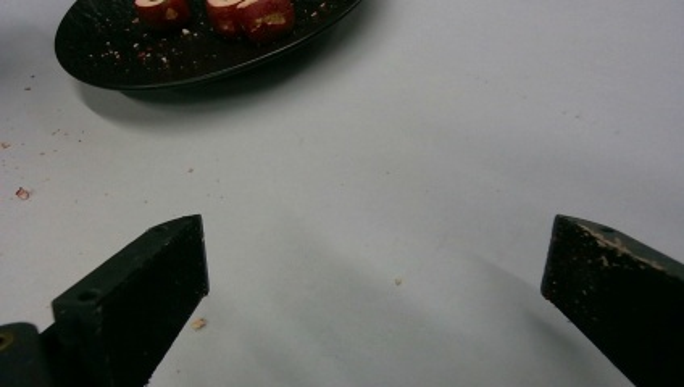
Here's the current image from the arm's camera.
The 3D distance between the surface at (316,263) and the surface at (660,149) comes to 13.3 cm.
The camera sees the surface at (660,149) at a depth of 12.8 cm.
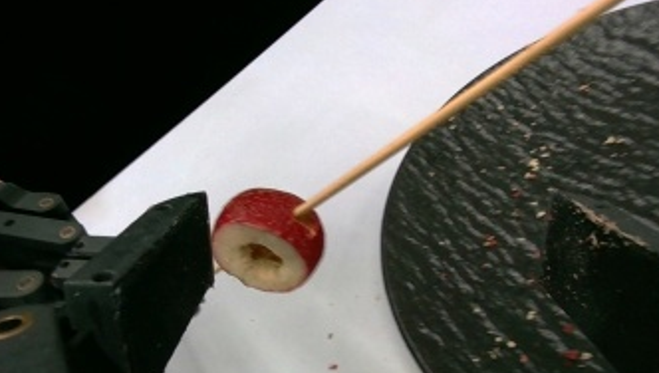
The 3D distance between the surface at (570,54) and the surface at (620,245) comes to 16.2 cm.
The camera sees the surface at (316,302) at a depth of 20.9 cm.
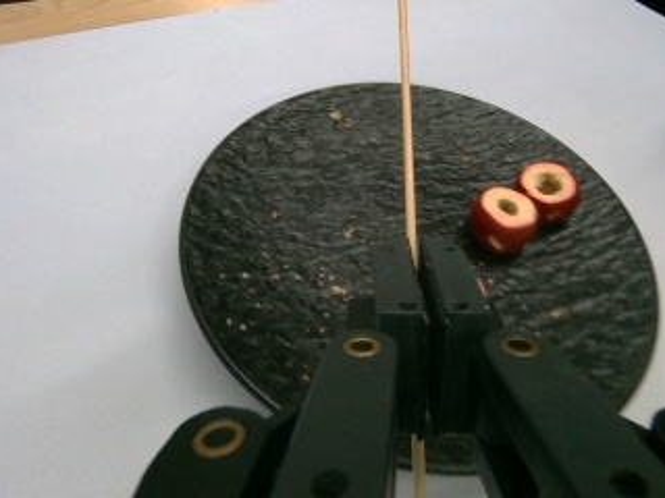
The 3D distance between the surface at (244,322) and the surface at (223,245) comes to 3.6 cm.
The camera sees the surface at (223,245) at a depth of 18.5 cm.
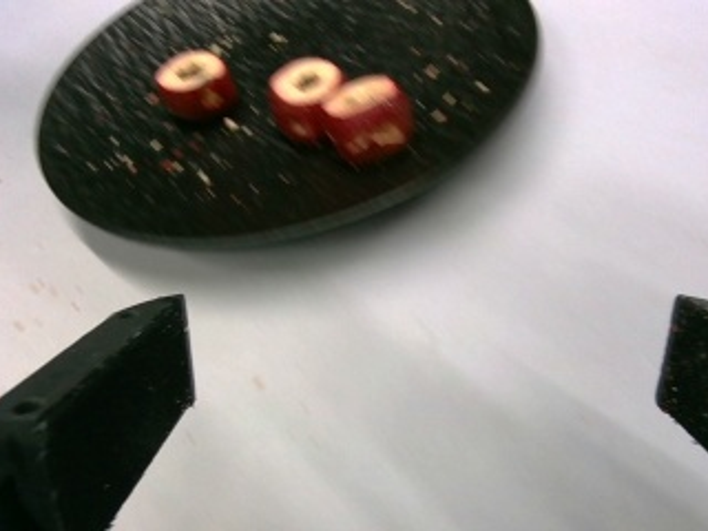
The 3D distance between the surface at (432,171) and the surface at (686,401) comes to 9.5 cm.
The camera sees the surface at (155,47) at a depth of 23.7 cm.
